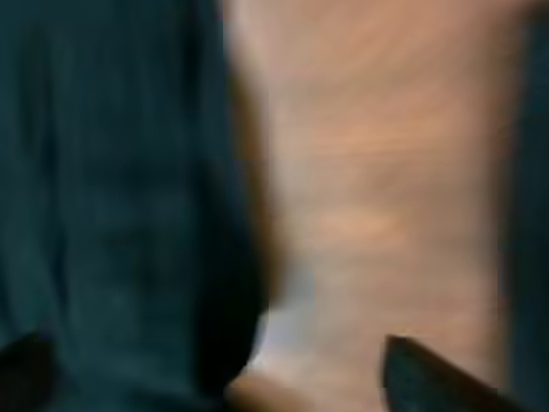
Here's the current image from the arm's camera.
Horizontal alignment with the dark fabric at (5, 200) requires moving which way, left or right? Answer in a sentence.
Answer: Compared with the jaws, the dark fabric at (5, 200) is off to the left.
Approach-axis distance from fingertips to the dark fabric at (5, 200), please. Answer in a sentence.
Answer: Looking down the gripper's axis, the fingertips are behind the dark fabric at (5, 200) by 11.6 cm.
